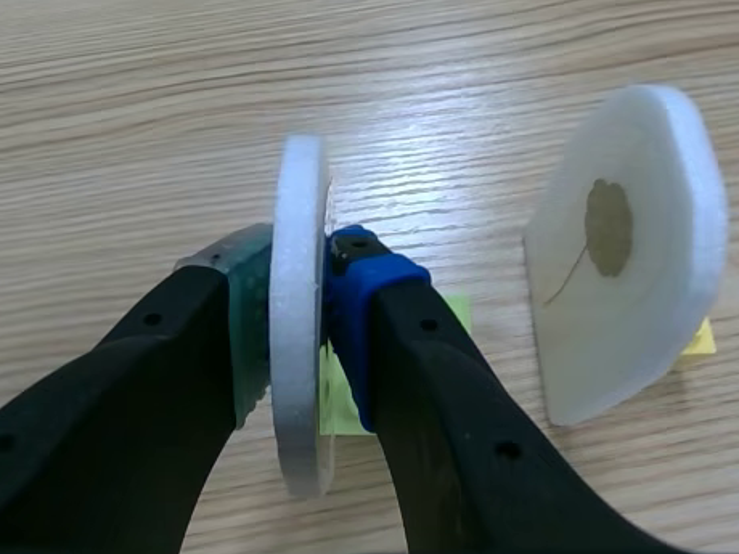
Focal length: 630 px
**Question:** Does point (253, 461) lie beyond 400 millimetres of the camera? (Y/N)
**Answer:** N

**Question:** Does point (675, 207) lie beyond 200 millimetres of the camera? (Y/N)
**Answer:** N

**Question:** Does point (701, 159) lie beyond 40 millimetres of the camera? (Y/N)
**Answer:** Y

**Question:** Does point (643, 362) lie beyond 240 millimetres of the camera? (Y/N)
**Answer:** N

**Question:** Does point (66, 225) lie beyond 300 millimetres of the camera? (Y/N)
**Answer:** N

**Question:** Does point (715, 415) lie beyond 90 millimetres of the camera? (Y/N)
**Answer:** Y

